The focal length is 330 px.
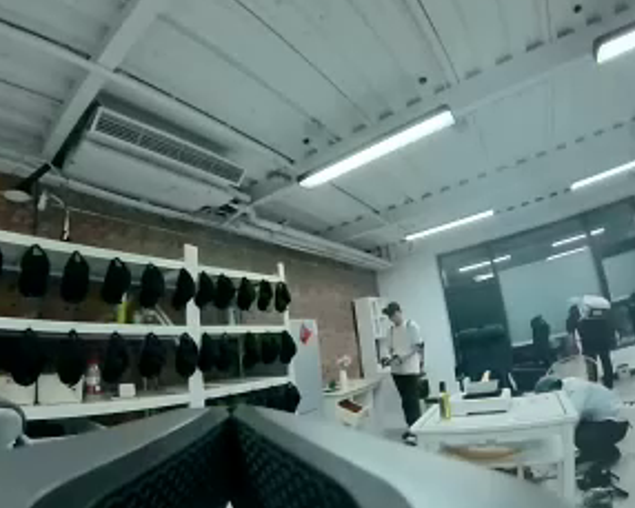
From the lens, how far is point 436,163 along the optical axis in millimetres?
3432

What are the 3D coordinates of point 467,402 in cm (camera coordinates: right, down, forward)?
(82.1, 78.3, 172.0)

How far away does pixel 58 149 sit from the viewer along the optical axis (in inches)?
72.88

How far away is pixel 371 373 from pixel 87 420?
412.6cm

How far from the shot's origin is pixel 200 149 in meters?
2.199

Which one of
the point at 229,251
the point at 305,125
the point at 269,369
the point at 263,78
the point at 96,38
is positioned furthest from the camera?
the point at 229,251

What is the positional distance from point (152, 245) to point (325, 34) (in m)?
2.058

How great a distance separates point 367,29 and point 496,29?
0.849 meters

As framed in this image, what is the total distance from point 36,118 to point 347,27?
2.129 meters

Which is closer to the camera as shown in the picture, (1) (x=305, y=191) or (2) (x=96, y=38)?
(2) (x=96, y=38)

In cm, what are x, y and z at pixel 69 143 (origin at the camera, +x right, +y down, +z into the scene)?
(-166.8, -77.9, 182.4)

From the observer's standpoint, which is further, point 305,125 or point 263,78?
point 305,125

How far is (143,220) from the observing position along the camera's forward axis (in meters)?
2.547

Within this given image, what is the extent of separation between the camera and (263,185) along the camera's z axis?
3190 mm

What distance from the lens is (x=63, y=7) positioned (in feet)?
3.582

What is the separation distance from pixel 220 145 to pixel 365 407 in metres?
2.971

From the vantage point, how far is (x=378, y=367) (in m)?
4.917

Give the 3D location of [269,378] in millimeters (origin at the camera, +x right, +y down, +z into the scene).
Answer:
(-343, 965, 2497)

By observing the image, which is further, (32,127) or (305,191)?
(305,191)

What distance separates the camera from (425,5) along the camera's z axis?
1.609 meters

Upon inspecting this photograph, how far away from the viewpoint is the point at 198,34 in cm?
151.9

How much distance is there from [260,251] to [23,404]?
2855mm

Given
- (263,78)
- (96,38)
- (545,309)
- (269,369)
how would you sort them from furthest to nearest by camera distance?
(545,309)
(269,369)
(263,78)
(96,38)
